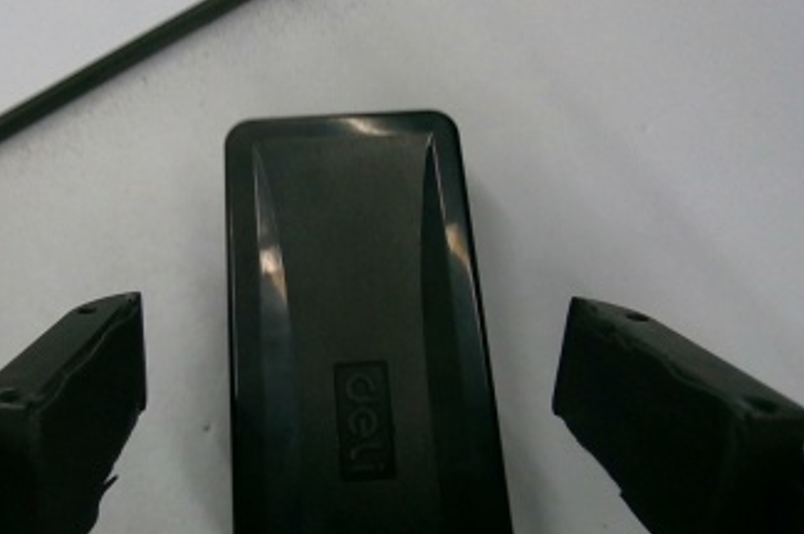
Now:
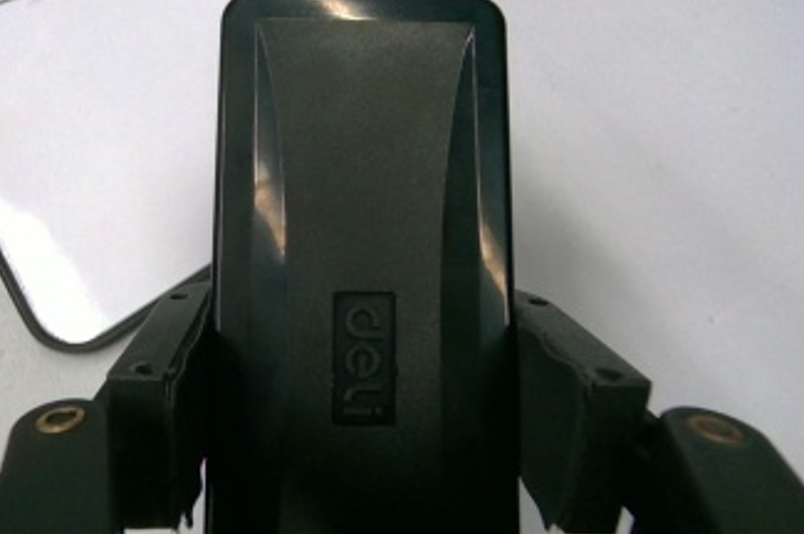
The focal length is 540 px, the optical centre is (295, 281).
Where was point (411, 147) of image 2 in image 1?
moved
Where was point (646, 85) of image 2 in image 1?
out of view
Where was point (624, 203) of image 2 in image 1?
[559, 13]
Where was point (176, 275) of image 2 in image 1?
[63, 73]
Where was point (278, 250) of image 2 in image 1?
moved
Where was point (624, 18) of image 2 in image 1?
out of view
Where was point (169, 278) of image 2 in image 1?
[54, 75]
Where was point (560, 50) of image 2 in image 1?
out of view
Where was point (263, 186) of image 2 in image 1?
moved
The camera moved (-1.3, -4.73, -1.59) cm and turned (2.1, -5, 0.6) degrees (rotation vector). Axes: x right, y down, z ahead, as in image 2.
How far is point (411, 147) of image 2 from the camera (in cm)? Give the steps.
In image 1: it moved, so can't triangulate
Depth ~ 7.7 cm
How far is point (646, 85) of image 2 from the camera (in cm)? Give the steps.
In image 1: out of view, so can't triangulate
Depth ~ 17.0 cm
